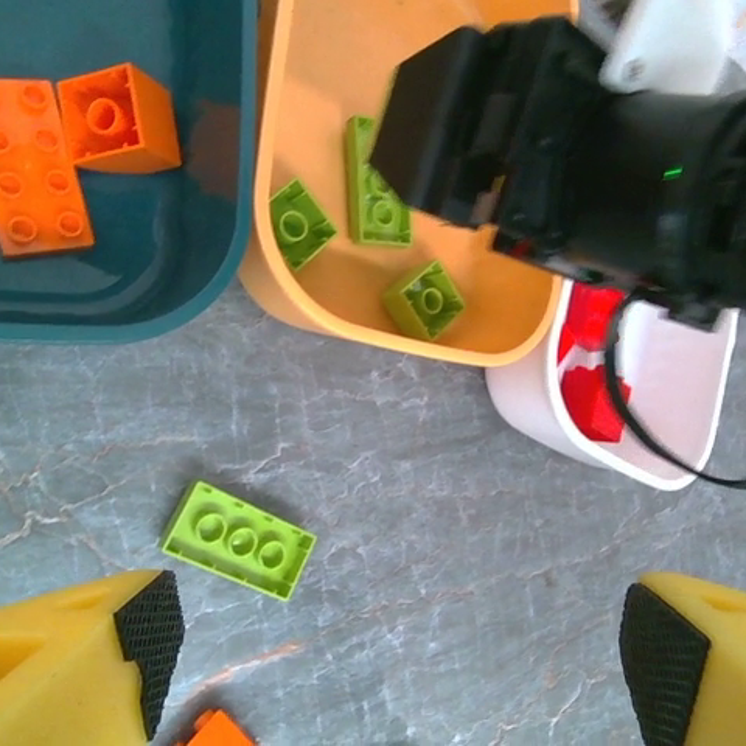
So in this shot, is the orange lego at pixel (x=118, y=123) right or left of the square green lego at pixel (x=423, y=302)? left
Are the fingers to the right of the small green brick at pixel (x=226, y=536)? Reply YES or NO. YES
Tell me whether the small green brick at pixel (x=226, y=536) needs to go down or up in the image to reach the square green lego at pixel (x=423, y=302). up
